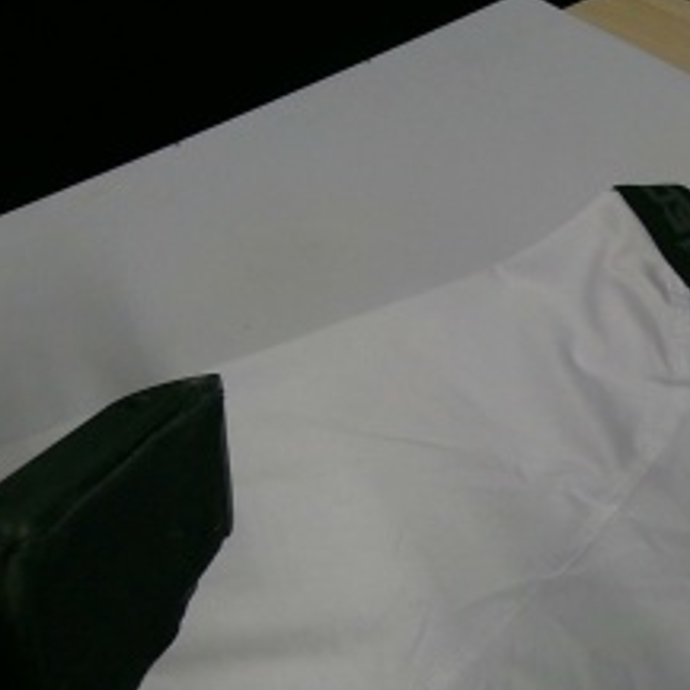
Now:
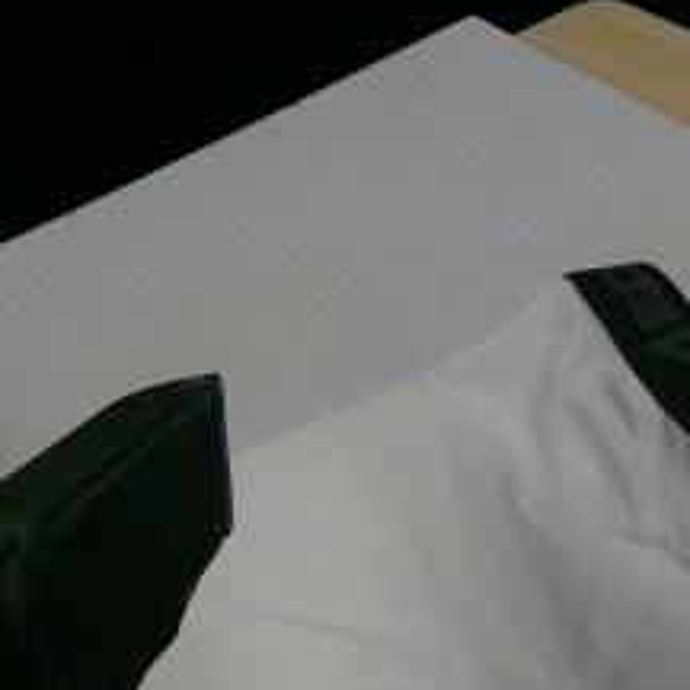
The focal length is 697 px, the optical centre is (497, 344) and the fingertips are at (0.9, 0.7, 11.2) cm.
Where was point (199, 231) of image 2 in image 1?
[287, 162]
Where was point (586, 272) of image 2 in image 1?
[630, 186]
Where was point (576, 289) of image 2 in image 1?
[622, 197]
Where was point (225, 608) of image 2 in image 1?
[338, 432]
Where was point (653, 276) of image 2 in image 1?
[684, 193]
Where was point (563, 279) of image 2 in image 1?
[612, 190]
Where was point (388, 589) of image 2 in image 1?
[468, 417]
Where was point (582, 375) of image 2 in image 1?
[627, 262]
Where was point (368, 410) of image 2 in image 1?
[447, 292]
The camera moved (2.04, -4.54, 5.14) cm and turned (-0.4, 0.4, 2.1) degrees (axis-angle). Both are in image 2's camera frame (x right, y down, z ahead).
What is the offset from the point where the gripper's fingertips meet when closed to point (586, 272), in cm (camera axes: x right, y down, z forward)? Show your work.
Match in image 1: (630, 186)
Lens distortion: small
Corrected for the turn = (630, 186) rotated by (0.4, -0.4, -2.1) degrees = (619, 176)
Disparity in y = 176 - 272 = -96 px
Pixels from centre = 176 - 344 = -168 px
Depth = (focal length × move down - pixels from centre × move ahead) / disparity = (697 × (-4.54) - (-168) × 5.14) / (-96) = (-3164.38 - (-863.52)) / (-96) = -2300.86 / (-96) = 24.0 cm
Right of the camera = (x - centre x) × depth / focal length = (586 - 497) × 24.0 / 697 = 3.1 cm
Down from the camera = (y - centre y) × depth / focal length = (272 - 344) × 24.0 / 697 = -2.5 cm
From the fingertips = (right, down, depth) - fingertips = (3.1, -2.5, 24.0) - (0.9, 0.7, 11.2) = (2.2, -3.2, 12.8) cm
Is that point where the fingertips would close? no
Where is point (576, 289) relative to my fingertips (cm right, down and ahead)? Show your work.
Match in image 1: (622, 197)
Lens distortion: small
Corrected for the turn = (622, 197) rotated by (0.4, -0.4, -2.1) degrees = (612, 188)
Disparity in y = 188 - 289 = -101 px
Pixels from centre = 188 - 344 = -156 px
Depth = (focal length × move down - pixels from centre × move ahead) / disparity = (697 × (-4.54) - (-156) × 5.14) / (-101) = (-3164.38 - (-801.84)) / (-101) = -2362.54 / (-101) = 23.4 cm
Right of the camera = (x - centre x) × depth / focal length = (576 - 497) × 23.4 / 697 = 2.7 cm
Down from the camera = (y - centre y) × depth / focal length = (289 - 344) × 23.4 / 697 = -1.8 cm
From the fingertips = (right, down, depth) - fingertips = (2.7, -1.8, 23.4) - (0.9, 0.7, 11.2) = (1.8, -2.5, 12.2) cm
Is that point where the fingertips would close? no
